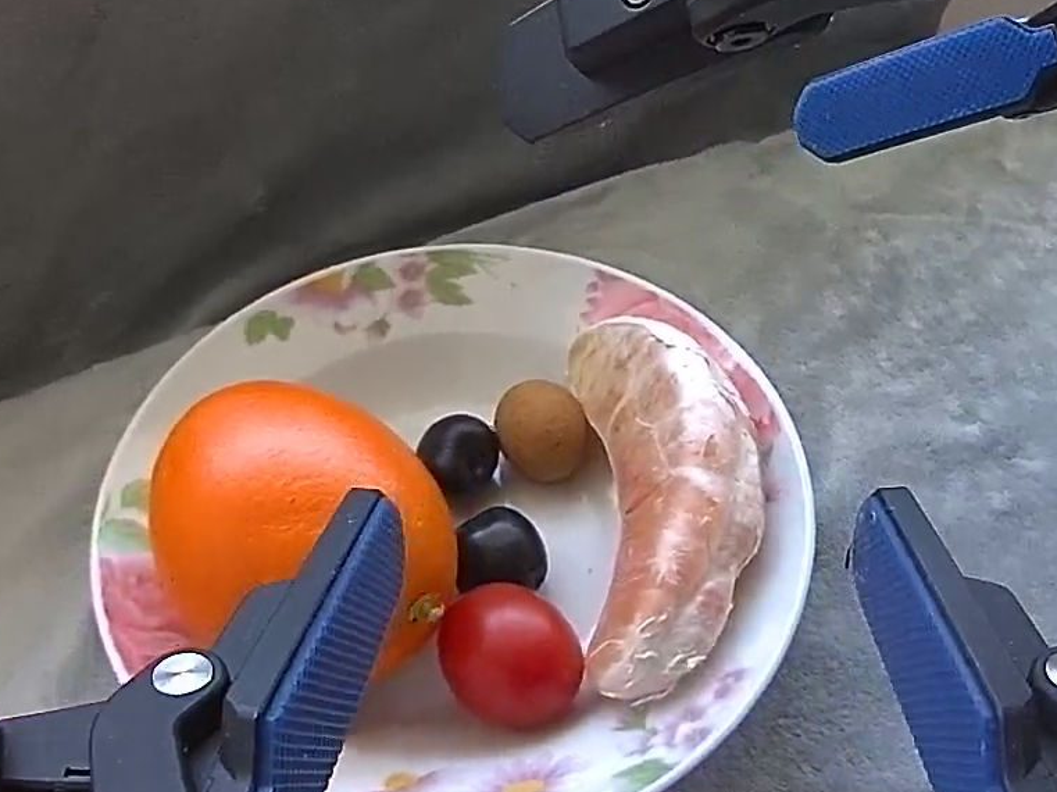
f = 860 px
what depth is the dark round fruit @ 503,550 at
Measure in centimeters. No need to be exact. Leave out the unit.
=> 19
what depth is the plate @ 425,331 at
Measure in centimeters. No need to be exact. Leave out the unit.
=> 25
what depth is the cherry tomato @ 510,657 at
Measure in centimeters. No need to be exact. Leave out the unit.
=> 16
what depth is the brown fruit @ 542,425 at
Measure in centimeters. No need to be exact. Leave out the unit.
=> 22
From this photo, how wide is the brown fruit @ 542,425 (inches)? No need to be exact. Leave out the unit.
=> 1
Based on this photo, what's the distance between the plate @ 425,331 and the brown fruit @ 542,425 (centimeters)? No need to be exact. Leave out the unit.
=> 6
